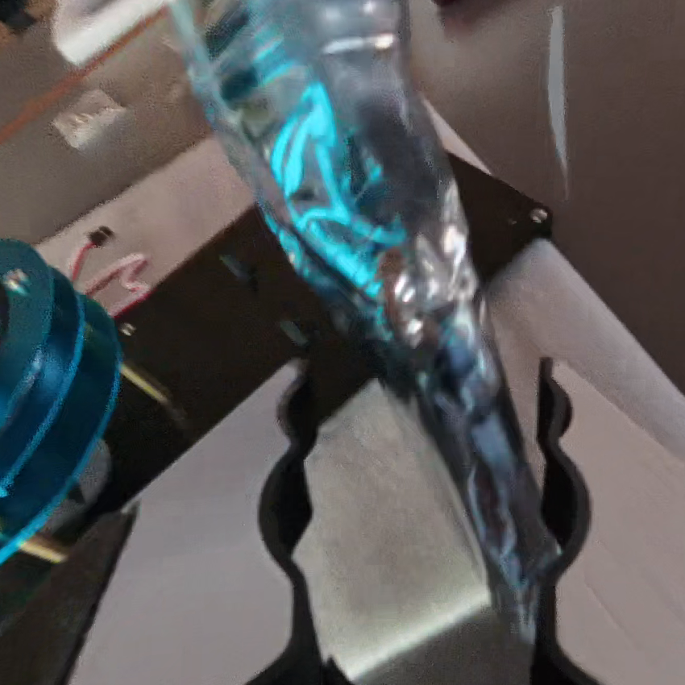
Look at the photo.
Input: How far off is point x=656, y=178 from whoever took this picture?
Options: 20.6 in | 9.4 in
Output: 9.4 in
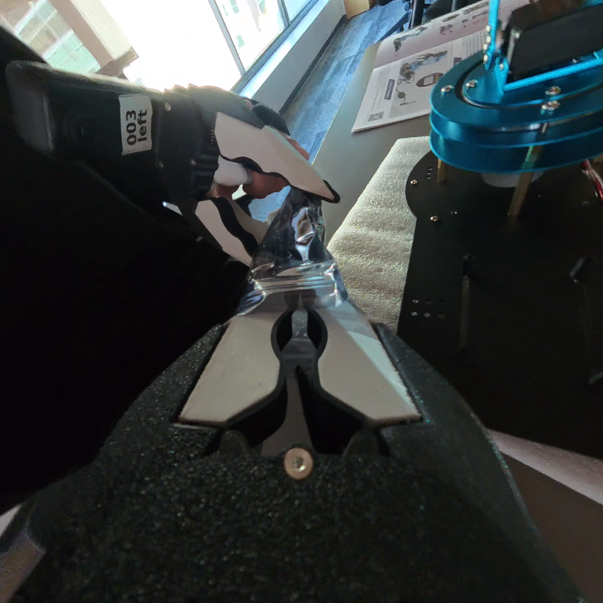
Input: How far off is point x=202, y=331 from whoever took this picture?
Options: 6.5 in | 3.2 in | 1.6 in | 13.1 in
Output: 13.1 in
